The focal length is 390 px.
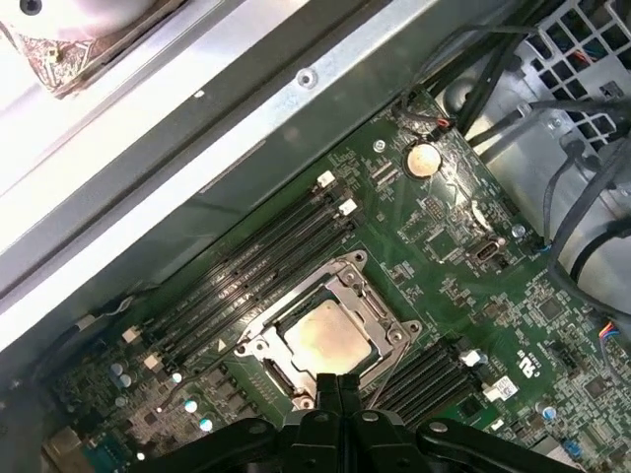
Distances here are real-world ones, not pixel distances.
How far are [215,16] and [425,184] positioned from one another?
0.599ft

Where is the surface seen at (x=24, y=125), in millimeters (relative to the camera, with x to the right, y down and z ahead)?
(-200, -80, 268)

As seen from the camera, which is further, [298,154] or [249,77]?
[298,154]

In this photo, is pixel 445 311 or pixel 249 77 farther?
pixel 445 311

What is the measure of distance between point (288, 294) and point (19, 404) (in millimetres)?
149

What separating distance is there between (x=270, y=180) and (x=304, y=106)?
11.3 cm

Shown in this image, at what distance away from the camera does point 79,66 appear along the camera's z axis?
257 mm

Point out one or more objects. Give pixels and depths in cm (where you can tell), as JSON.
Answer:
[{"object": "cpu cover", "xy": [347, 284], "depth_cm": 23.7}, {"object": "thin wire locking lever", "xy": [189, 379]}]

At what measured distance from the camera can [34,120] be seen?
26.8 centimetres

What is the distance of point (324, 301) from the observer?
0.775ft

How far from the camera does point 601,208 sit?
0.252m

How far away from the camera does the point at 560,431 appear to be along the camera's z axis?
0.245 m

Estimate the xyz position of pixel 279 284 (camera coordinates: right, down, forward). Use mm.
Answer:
(-21, 27, 242)

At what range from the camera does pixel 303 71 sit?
0.092m

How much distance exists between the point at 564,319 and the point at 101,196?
26.4 centimetres

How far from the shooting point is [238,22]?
26.6 cm

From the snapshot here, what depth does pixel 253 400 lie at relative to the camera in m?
0.247

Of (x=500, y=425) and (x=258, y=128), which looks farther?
(x=500, y=425)
